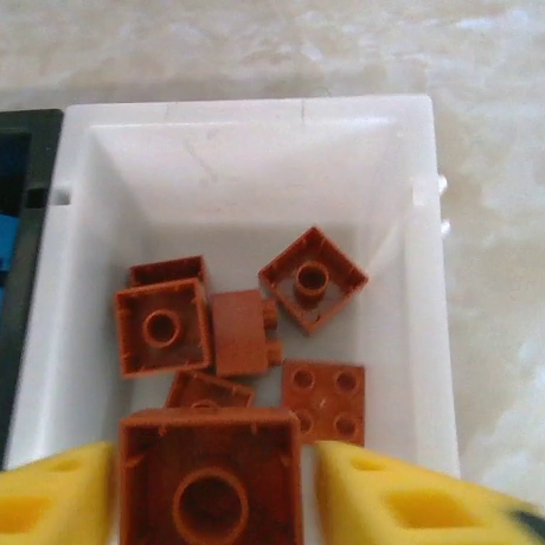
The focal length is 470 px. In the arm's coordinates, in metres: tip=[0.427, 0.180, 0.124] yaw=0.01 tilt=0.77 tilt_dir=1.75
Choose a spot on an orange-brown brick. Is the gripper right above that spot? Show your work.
Orange-brown brick: at (210, 499)
Spot straight below the gripper: (215, 465)
Error right in the image ≈ -0.001 m
Error up in the image ≈ -0.006 m
Image right, in the arm's axes = (cos(yaw), sin(yaw)) = (cos(0.01), sin(0.01)) = (1.000, 0.010)
Image up, in the arm's axes = (-sin(yaw), cos(yaw)) = (-0.010, 1.000)
Move = error right × image right + error up × image up = -0.001 × (1.000, 0.010) + (-0.006) × (-0.010, 1.000) = (-0.001, -0.006) m
Goal = tip + move = (0.427, 0.180) + (-0.001, -0.006) = (0.426, 0.174) m
Length of the move = √((-0.001)² + (-0.006)²) = 0.006 m
Lined up (within 0.02 m)? 0.006 < 0.02, so yes
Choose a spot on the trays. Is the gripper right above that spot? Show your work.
Trays: at (248, 155)
Spot straight below the gripper: (215, 465)
Error right in the image ≈ 0.006 m
Error up in the image ≈ 0.100 m
Image right, in the arm's axes = (cos(yaw), sin(yaw)) = (cos(0.01), sin(0.01)) = (1.000, 0.010)
Image up, in the arm's axes = (-sin(yaw), cos(yaw)) = (-0.010, 1.000)
Move = error right × image right + error up × image up = 0.006 × (1.000, 0.010) + 0.100 × (-0.010, 1.000) = (0.005, 0.100) m
Goal = tip + move = (0.427, 0.180) + (0.005, 0.100) = (0.432, 0.280) m
Length of the move = √(0.005² + 0.100²) = 0.100 m
Lined up (within 0.02 m)? 0.100 ≥ 0.02, so no
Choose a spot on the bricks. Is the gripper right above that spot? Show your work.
Bricks: at (161, 328)
Spot straight below the gripper: (215, 465)
Error right in the image ≈ -0.031 m
Error up in the image ≈ 0.044 m
Image right, in the arm's axes = (cos(yaw), sin(yaw)) = (cos(0.01), sin(0.01)) = (1.000, 0.010)
Image up, in the arm's axes = (-sin(yaw), cos(yaw)) = (-0.010, 1.000)
Move = error right × image right + error up × image up = -0.031 × (1.000, 0.010) + 0.044 × (-0.010, 1.000) = (-0.031, 0.044) m
Goal = tip + move = (0.427, 0.180) + (-0.031, 0.044) = (0.396, 0.224) m
Length of the move = √((-0.031)² + 0.044²) = 0.054 m
Lined up (within 0.02 m)? 0.054 ≥ 0.02, so no
